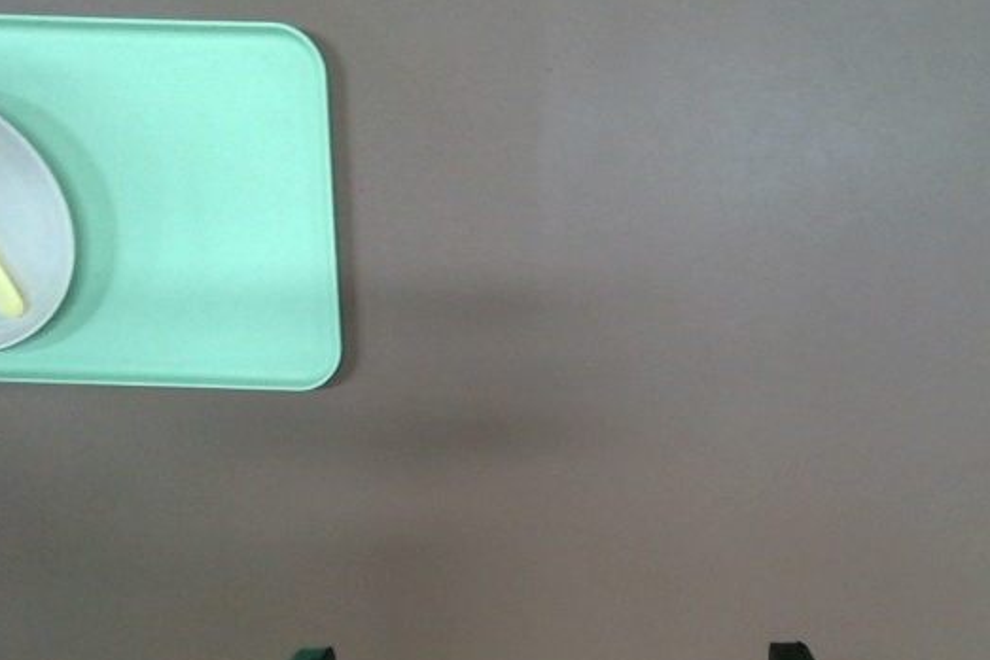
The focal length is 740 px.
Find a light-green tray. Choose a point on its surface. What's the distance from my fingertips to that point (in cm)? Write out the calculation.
Where the fingertips would meet: pixel (554, 655), depth: about 16.4 cm
Light-green tray: pixel (178, 131), depth: about 53.3 cm
Forward = object depth - fingertip depth = 53.3 - 16.4 = 36.9 cm
Right of the fingertips: about -30.0 cm
Down from the fingertips: about -24.9 cm
Total distance = sqrt(forward^2 + right^2 + down^2) = sqrt(36.9^2 + (-30.0)^2 + (-24.9)^2) = 53.7 cm
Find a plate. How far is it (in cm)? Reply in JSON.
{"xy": [33, 220], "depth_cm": 55.0}
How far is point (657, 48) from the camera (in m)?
0.512
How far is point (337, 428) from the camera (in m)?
0.590
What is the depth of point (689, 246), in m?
0.546
